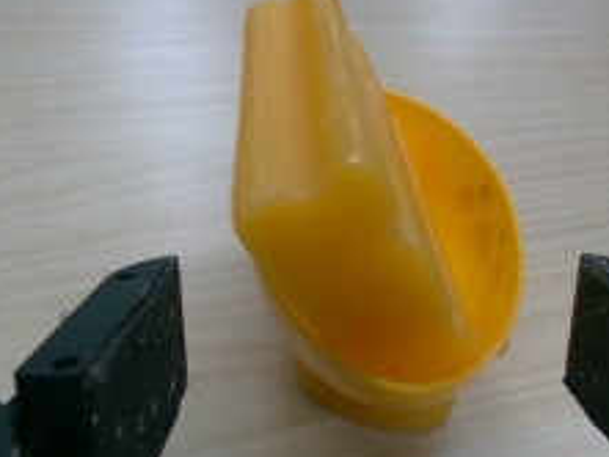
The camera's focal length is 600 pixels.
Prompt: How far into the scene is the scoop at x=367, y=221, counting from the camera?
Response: The depth is 4.2 inches.

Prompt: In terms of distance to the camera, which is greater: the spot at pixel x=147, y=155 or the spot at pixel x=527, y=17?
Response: The spot at pixel x=527, y=17 is further away.

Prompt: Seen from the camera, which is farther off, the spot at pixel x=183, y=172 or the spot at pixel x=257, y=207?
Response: The spot at pixel x=183, y=172, I'd say.

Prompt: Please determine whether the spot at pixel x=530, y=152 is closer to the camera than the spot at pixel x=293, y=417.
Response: no

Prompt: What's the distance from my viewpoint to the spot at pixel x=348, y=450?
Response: It's about 6.7 inches away.

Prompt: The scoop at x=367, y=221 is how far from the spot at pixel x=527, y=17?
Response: Around 15.1 inches, point to point.

